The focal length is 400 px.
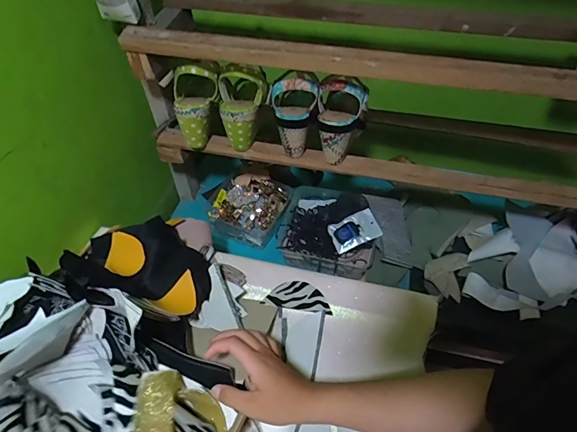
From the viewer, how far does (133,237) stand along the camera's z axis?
58.6 centimetres

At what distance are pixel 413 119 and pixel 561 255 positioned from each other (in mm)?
383

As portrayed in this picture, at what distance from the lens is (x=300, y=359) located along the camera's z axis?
59.4 cm

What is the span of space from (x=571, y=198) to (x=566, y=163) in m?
0.326

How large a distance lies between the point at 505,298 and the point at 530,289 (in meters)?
0.047

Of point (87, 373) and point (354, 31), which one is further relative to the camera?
point (354, 31)

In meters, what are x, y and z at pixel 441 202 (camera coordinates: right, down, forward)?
(0.346, -0.031, 0.894)

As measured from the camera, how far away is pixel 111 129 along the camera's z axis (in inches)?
29.20

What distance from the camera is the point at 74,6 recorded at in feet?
1.903

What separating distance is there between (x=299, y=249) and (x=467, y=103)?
0.420 metres

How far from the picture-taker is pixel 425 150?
1.012m

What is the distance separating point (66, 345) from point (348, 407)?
32.8cm

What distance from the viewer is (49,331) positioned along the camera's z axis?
16.36 inches

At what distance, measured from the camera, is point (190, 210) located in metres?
1.002

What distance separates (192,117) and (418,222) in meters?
0.552

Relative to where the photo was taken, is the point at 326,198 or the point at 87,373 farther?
the point at 326,198

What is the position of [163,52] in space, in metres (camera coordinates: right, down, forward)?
(-0.191, -0.250, 0.602)

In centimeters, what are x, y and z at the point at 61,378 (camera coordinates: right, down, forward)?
(-25.4, 18.2, 44.3)

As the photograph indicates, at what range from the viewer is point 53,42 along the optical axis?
573 millimetres

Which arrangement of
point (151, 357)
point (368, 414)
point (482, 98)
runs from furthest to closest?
1. point (482, 98)
2. point (151, 357)
3. point (368, 414)

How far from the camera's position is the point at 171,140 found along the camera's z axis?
0.747 meters

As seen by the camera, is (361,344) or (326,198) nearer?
(361,344)

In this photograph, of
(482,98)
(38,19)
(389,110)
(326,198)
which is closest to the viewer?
(38,19)
